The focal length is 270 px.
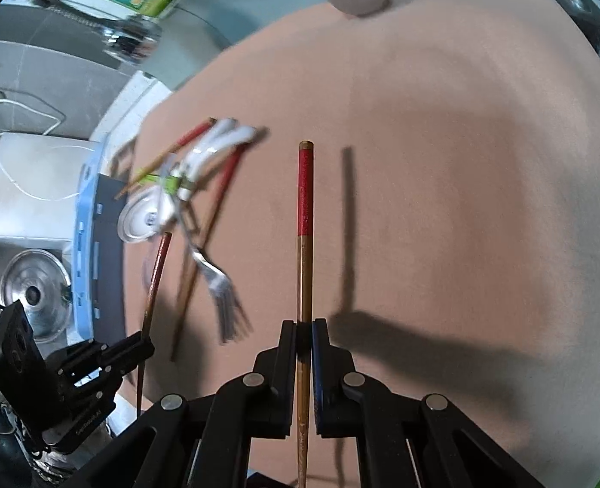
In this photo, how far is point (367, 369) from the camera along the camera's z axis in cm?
12.5

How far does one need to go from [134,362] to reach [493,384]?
257 mm

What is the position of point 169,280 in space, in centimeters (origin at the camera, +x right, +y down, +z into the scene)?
(-12.3, 3.3, 22.6)

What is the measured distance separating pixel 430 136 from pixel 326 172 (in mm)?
61

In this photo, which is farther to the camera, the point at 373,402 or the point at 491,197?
the point at 491,197

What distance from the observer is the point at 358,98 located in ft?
0.45

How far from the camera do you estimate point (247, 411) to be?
0.211ft

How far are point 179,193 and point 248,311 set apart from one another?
117 mm

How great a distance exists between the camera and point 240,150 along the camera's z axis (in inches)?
7.23

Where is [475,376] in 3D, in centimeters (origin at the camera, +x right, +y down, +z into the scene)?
(8.5, 6.3, 9.5)

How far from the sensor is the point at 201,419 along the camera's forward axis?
0.200 ft

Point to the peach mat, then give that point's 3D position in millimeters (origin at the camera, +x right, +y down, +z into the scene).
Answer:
(452, 183), at (72, -30, 108)

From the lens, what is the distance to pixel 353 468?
121 millimetres

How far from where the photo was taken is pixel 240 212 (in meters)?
0.18

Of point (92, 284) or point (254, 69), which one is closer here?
point (254, 69)

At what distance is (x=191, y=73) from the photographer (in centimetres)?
30.0

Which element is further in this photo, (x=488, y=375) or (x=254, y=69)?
(x=254, y=69)

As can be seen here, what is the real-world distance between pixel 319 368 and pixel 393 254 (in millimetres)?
67
